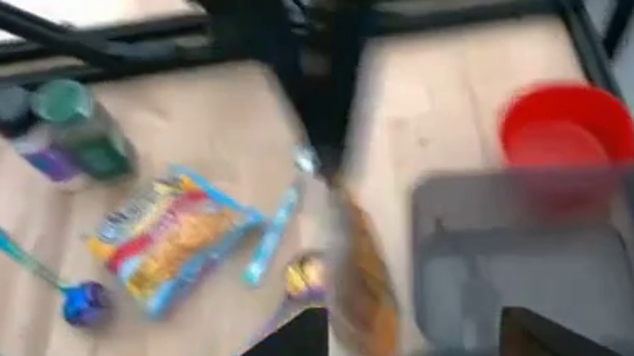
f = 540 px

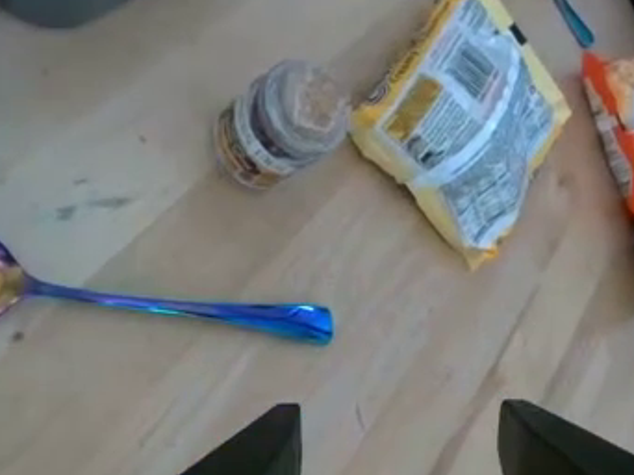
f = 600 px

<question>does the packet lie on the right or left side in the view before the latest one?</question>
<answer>left</answer>
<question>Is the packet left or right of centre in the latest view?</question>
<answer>right</answer>
